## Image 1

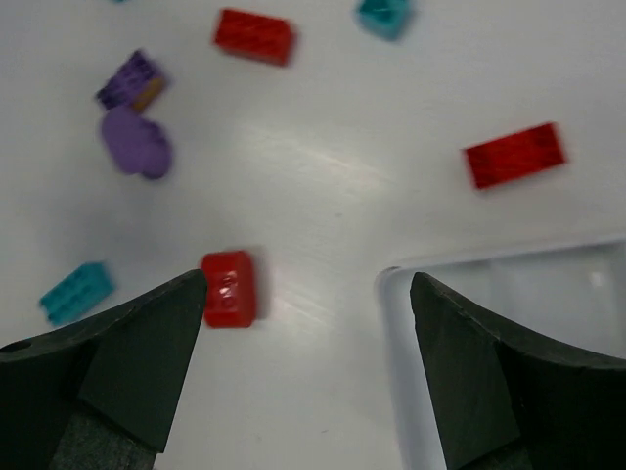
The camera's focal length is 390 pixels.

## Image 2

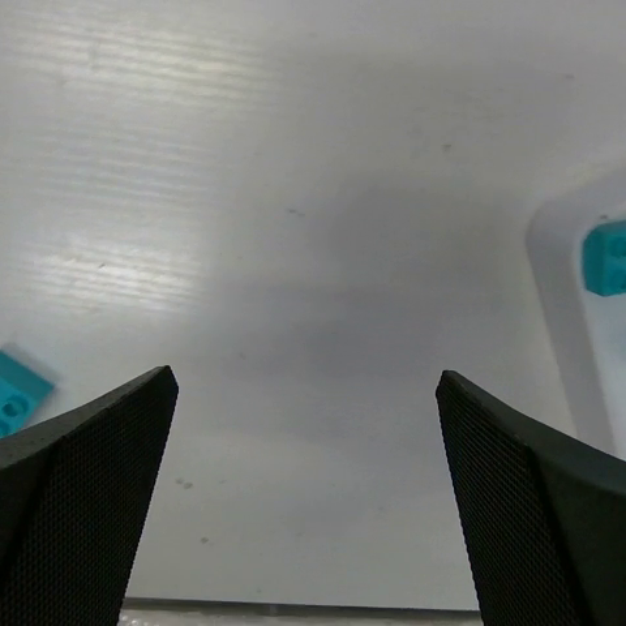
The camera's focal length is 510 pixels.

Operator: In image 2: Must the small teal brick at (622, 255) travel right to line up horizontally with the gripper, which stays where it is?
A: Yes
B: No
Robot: B
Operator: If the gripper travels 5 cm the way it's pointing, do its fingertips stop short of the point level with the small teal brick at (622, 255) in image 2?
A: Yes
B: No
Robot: A
